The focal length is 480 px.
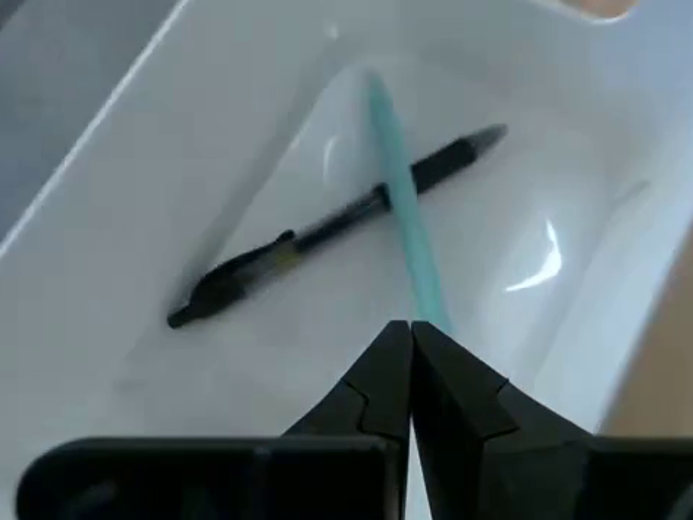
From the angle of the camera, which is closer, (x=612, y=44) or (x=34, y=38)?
(x=612, y=44)

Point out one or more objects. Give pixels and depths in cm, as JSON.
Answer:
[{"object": "teal pen", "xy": [401, 200], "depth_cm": 17.9}, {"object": "black pen", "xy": [326, 228], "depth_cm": 18.4}, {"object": "white bin", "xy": [75, 215], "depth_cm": 12.9}]

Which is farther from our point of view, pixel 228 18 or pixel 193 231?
pixel 193 231

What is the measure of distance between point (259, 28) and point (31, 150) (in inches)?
5.27

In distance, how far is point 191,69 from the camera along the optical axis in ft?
0.46

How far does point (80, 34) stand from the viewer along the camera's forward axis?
0.23 metres

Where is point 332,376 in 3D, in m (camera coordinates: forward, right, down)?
(0.173, -0.005, 0.042)

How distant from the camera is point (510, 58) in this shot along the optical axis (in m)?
0.17

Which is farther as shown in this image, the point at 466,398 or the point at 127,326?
the point at 127,326

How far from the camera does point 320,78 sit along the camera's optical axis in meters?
0.20

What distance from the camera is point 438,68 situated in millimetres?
189

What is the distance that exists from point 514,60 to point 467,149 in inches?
1.36

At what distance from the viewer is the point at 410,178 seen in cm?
18.1

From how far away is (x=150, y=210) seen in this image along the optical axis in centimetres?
15.2

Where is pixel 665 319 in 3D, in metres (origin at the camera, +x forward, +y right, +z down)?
(0.165, 0.116, 0.022)

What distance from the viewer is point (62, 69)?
229 millimetres

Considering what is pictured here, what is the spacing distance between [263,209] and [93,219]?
0.07 meters

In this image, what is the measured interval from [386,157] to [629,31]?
0.293 ft
